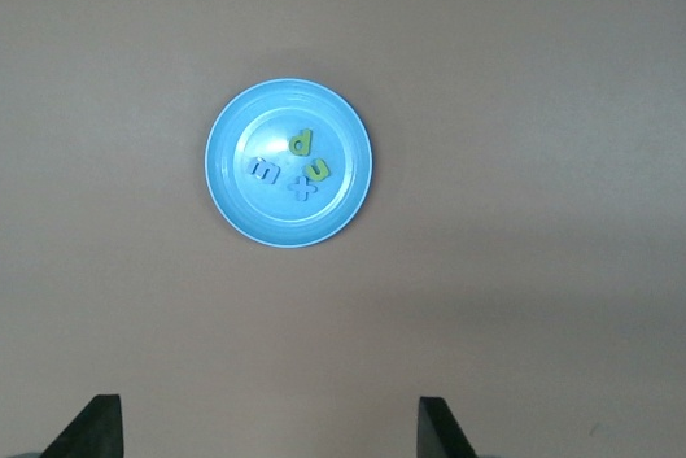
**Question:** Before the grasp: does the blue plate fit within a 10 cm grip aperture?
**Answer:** No.

